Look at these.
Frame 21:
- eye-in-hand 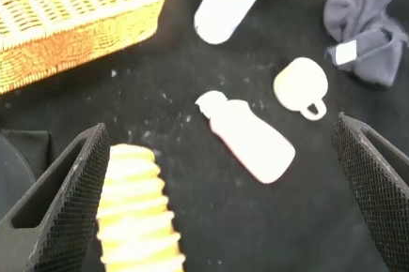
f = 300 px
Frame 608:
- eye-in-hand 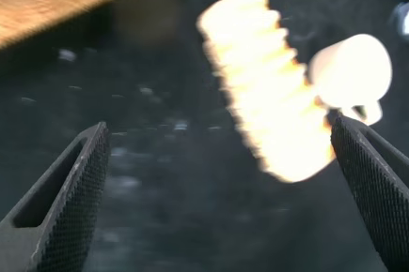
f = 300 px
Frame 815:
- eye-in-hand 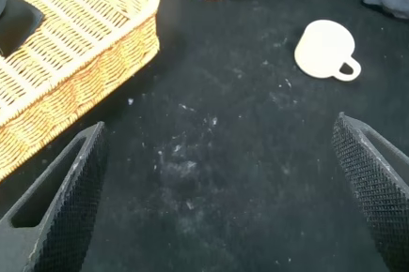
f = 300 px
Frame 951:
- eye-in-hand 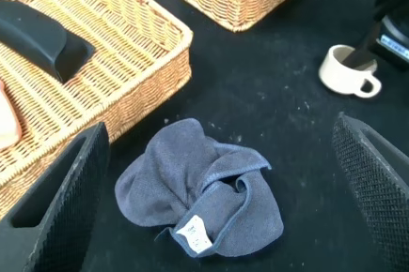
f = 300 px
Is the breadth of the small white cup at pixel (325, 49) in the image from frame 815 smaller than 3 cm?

No.

